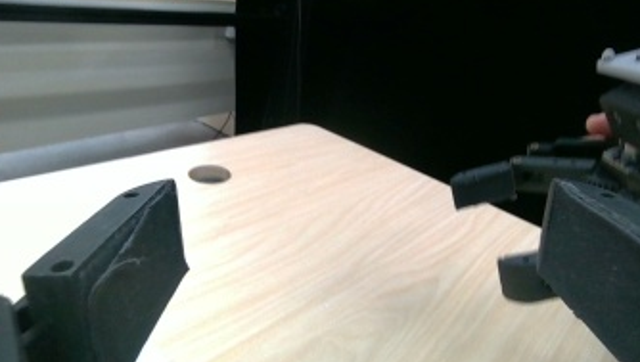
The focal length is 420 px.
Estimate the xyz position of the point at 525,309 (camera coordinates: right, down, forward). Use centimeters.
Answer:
(17.2, 10.7, 34.8)

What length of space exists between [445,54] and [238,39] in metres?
0.626

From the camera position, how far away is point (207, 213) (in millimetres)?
407

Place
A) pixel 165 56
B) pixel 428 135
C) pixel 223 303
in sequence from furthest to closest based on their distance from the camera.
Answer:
pixel 165 56, pixel 428 135, pixel 223 303

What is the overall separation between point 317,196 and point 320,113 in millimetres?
1133

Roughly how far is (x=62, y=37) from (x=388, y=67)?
101.4cm

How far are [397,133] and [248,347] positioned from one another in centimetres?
116.2

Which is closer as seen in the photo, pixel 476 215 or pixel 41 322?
pixel 41 322

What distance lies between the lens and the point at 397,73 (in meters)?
1.311

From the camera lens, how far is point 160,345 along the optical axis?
0.870 ft

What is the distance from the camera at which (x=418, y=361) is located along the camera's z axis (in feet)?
0.930

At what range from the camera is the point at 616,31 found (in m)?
0.904

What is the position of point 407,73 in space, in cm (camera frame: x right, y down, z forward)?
(27.2, -33.5, 128.6)

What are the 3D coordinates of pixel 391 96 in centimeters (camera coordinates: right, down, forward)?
(23.4, -27.5, 134.5)

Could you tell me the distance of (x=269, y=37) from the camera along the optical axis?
4.428 feet

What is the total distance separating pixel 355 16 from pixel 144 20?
26.26 inches

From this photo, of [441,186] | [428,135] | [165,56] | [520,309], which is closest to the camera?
[520,309]

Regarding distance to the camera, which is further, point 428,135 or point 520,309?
point 428,135

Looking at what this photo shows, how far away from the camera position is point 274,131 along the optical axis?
63.3 centimetres

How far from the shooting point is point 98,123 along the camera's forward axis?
1434 mm

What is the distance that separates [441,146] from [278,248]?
0.998 m

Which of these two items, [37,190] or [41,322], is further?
[37,190]

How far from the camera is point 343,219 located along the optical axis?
1.421 ft
